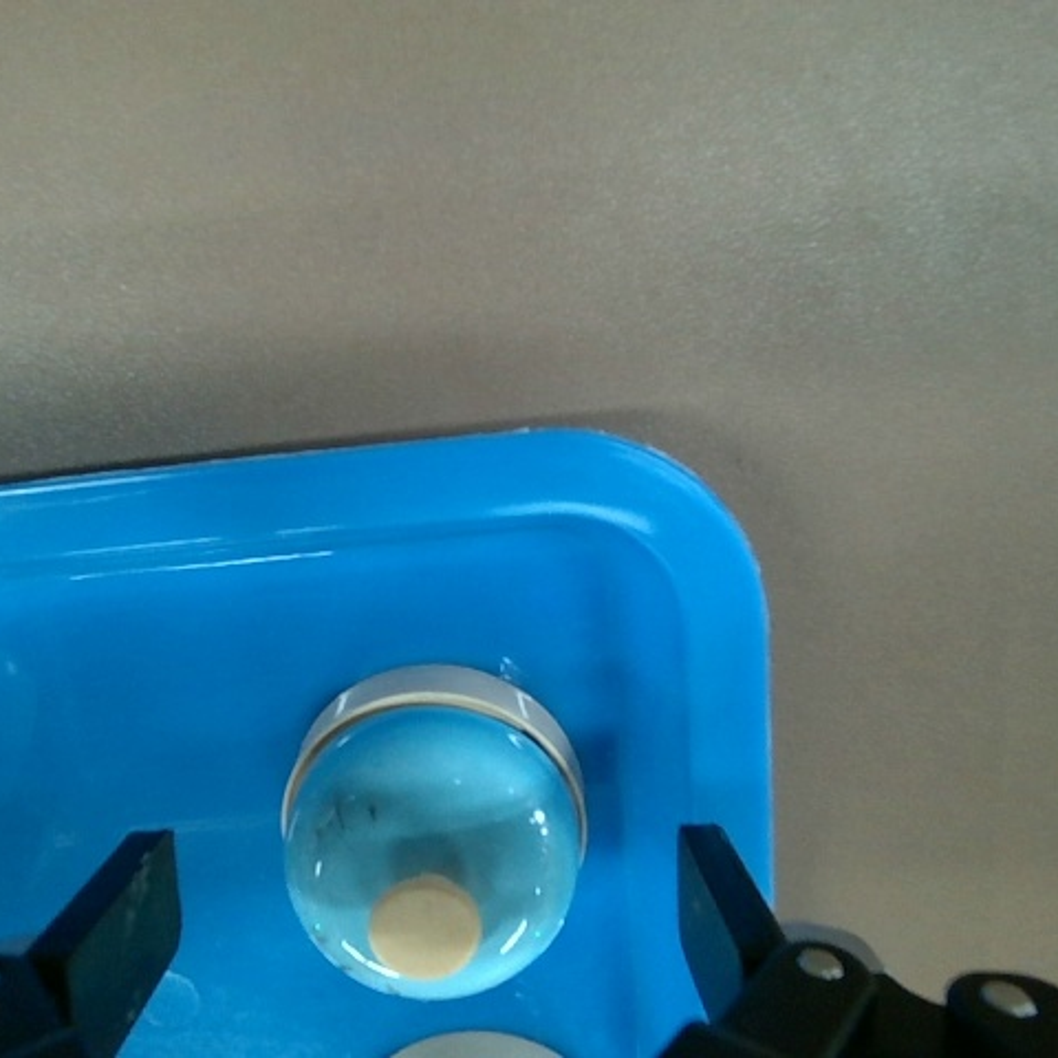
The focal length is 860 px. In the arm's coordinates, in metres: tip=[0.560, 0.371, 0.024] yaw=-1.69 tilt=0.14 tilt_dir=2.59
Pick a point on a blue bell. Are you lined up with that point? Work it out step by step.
Blue bell: at (430, 827)
Where the gripper would land: (427, 842)
Gap right in the image ≈ 0.002 m
Gap up in the image ≈ 0.010 m
Image right, in the arm's axes = (cos(yaw), sin(yaw)) = (cos(-1.69), sin(-1.69)) = (-0.119, -0.993)
Image up, in the arm's axes = (-sin(yaw), cos(yaw)) = (0.993, -0.119)
Move = gap right × image right + gap up × image up = 0.002 × (-0.119, -0.993) + 0.010 × (0.993, -0.119) = (0.010, -0.003) m
New position = tip + move = (0.560, 0.371) + (0.010, -0.003) = (0.570, 0.368) m
Distance to move = √(0.010² + (-0.003)²) = 0.010 m
Lined up (within 0.02 m)? 0.010 < 0.02, so yes
